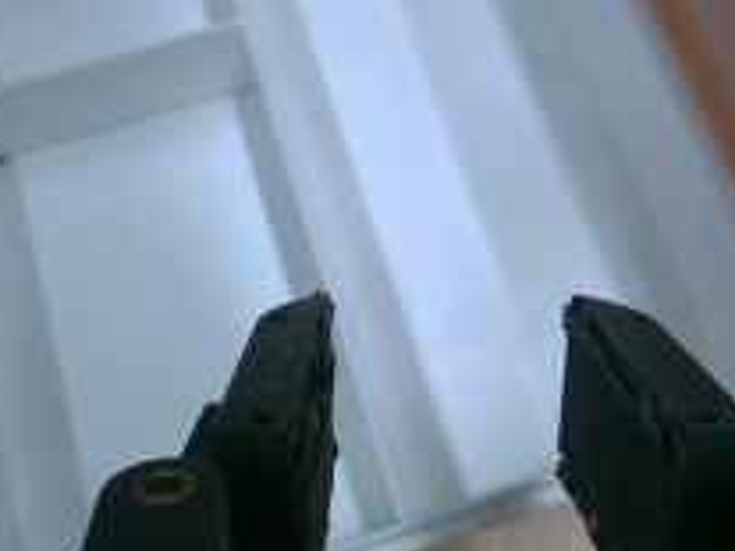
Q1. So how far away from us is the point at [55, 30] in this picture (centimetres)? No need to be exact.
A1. 19 centimetres

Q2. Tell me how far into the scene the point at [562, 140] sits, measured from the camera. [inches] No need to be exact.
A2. 7 inches

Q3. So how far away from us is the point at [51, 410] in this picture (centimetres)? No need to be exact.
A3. 16 centimetres

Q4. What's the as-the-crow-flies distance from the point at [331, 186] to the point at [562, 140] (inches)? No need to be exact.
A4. 2 inches

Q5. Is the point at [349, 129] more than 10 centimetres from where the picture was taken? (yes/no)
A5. Yes

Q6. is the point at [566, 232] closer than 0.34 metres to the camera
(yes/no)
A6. Yes

